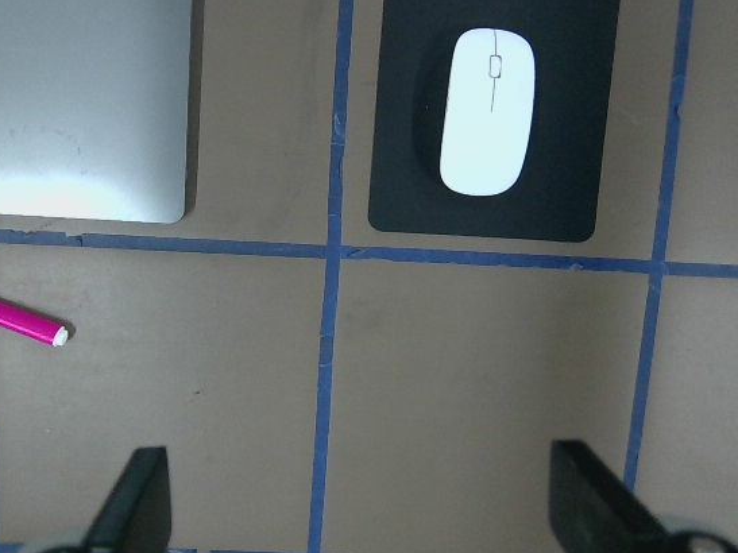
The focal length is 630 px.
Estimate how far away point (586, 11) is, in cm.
43.6
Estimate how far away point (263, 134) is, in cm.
44.1
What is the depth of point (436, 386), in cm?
46.8
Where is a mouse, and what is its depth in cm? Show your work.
Pixel: (490, 84)
Endpoints: (477, 196), (499, 30)
Size in pixels = sqrt((499 - 477)**2 + (196 - 30)**2) = 167 px
Actual size ~ 11.1 cm
Distance from the camera = focal length * actual size / size in pixels = 630 * 11.1 / 167 = 41.9 cm
